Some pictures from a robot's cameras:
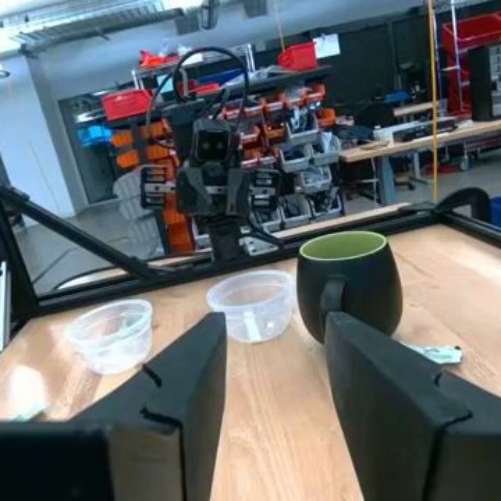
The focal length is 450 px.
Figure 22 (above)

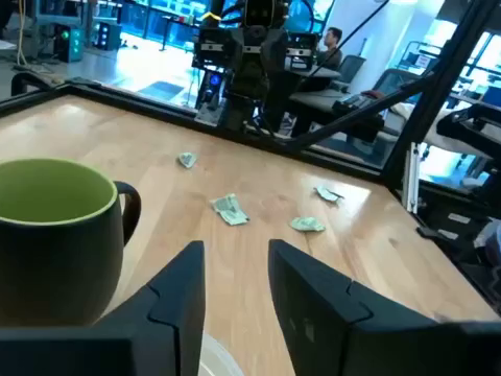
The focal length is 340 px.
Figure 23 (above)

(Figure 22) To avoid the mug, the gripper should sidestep left.
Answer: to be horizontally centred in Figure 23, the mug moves right.
